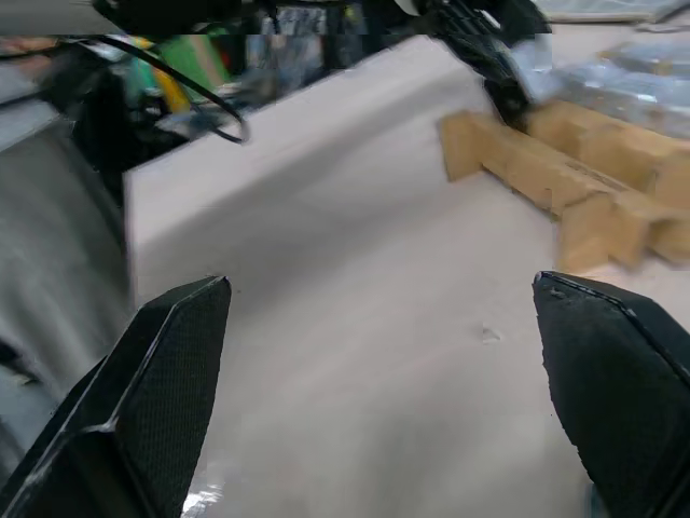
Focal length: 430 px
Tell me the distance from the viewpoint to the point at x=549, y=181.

about 24.2 centimeters

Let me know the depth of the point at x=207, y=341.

about 8.6 centimeters

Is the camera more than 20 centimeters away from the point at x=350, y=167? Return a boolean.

true

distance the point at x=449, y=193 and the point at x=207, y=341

about 26.3 centimeters

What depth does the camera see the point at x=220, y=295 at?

about 9.6 centimeters

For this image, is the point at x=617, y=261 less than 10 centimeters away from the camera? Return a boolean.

false

